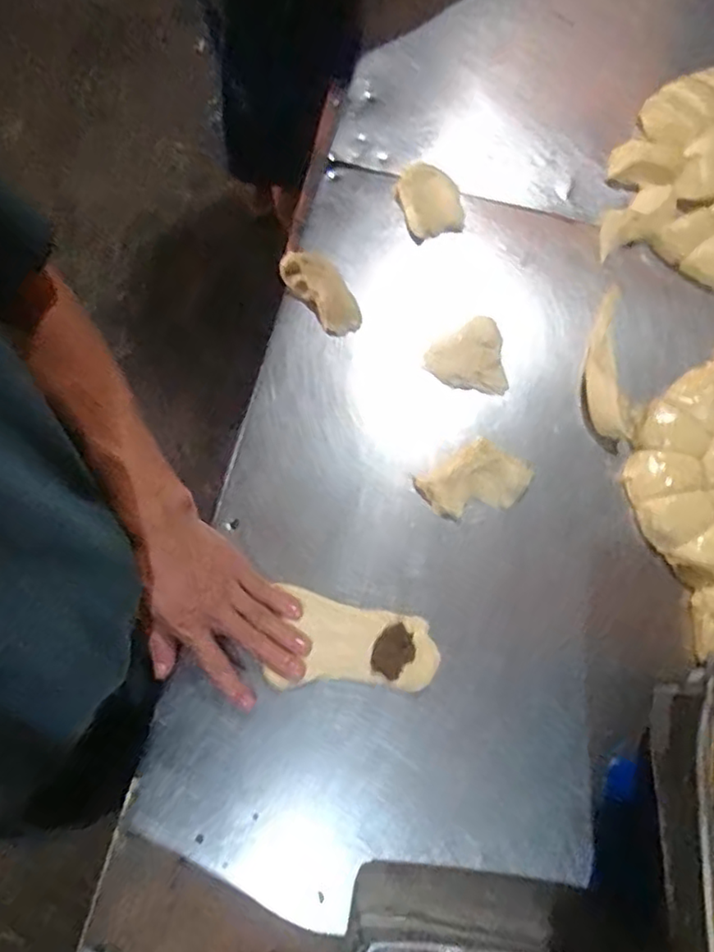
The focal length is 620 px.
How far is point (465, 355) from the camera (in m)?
0.600
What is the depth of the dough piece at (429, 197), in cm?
64.1
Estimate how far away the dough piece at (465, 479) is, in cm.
56.1
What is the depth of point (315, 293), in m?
0.600
